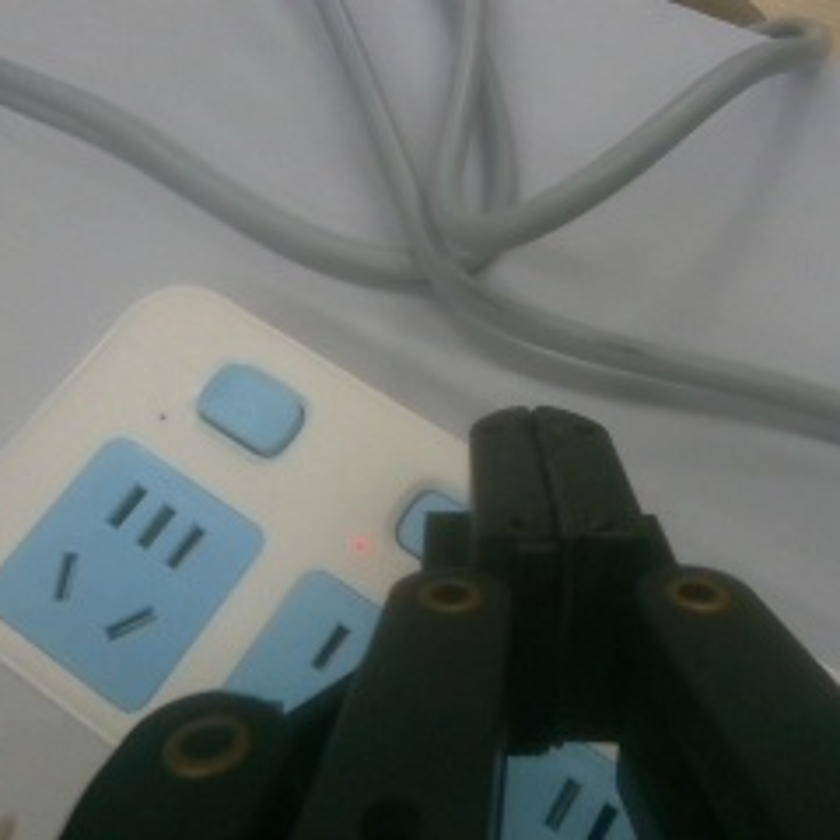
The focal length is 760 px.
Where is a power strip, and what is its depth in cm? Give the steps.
Position in the image: (169, 551)
Endpoints: (64, 703), (320, 361)
Apparent size = √((320 − 64)² + (703 − 361)²) = 427 px
True size ≈ 6.8 cm
Depth = focal length × true size ÷ apparent size = 760 × 6.8 ÷ 427 = 12.1 cm
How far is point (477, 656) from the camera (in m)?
0.06
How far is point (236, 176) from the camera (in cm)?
18.6
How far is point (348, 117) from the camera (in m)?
0.19
